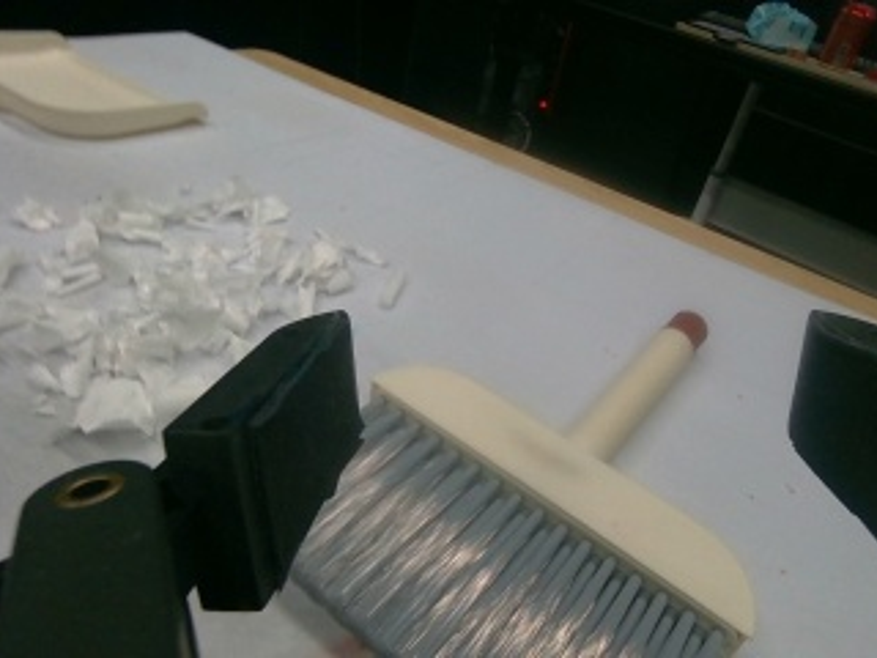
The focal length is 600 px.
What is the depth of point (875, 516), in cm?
8.1
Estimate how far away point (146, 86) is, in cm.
48.4
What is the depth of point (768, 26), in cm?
120.1
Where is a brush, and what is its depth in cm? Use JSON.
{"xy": [491, 549], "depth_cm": 19.2}
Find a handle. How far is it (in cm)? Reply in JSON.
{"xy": [598, 431], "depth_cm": 25.7}
